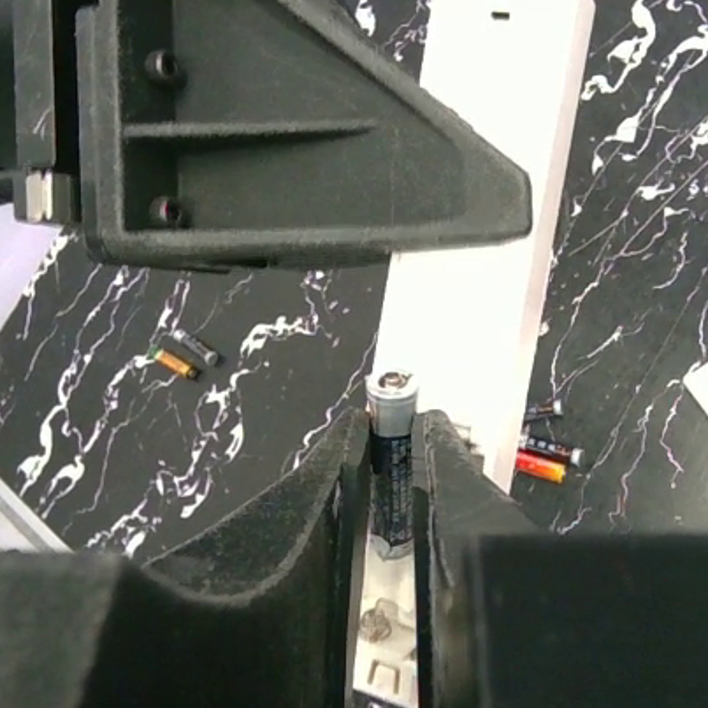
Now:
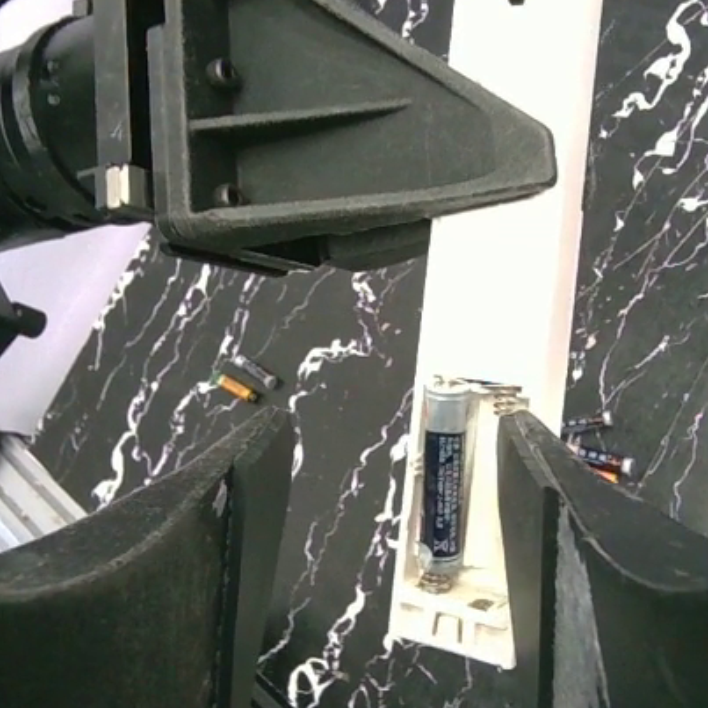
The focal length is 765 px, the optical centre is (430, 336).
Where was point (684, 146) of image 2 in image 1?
[645, 133]
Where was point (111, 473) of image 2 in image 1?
[39, 448]
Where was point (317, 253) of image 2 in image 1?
moved
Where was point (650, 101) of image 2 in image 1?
[613, 84]
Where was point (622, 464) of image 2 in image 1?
[571, 455]
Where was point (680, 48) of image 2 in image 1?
[645, 31]
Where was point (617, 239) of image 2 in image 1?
[574, 225]
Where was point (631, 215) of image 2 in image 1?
[589, 200]
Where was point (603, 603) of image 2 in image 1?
on the gripper
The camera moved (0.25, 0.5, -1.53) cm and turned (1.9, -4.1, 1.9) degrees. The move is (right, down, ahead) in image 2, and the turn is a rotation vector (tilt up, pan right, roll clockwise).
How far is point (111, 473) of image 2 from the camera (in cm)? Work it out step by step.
In image 1: (39, 448)
Lens distortion: small
Without the rotation = (39, 448) rotated by (-1.9, 4.1, -1.9) degrees = (108, 482)
Disparity in y = 482 - 473 = 9 px, too small to triangulate
Depth ≈ 64.3 cm
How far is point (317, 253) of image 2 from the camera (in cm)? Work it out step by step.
In image 1: it moved, so can't triangulate
Depth ≈ 21.1 cm
